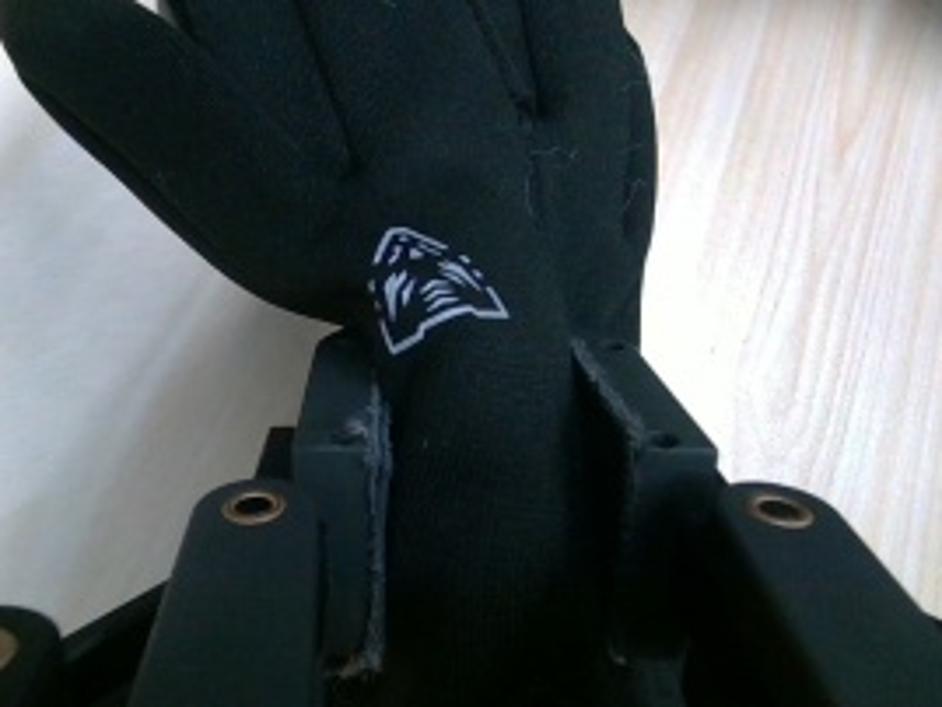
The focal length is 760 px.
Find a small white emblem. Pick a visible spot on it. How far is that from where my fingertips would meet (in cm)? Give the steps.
Where the fingertips would meet: at (467, 390), depth: about 11.4 cm
Small white emblem: at (432, 288), depth: about 9.1 cm
Forward = object depth - fingertip depth = 9.1 - 11.4 = -2.3 cm
Right of the fingertips: about -0.6 cm
Down from the fingertips: about -1.4 cm
Total distance = sqrt(forward^2 + right^2 + down^2) = sqrt((-2.3)^2 + (-0.6)^2 + (-1.4)^2) = 2.8 cm
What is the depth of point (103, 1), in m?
0.100
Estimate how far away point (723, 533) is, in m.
0.070
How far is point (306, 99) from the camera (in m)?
0.109
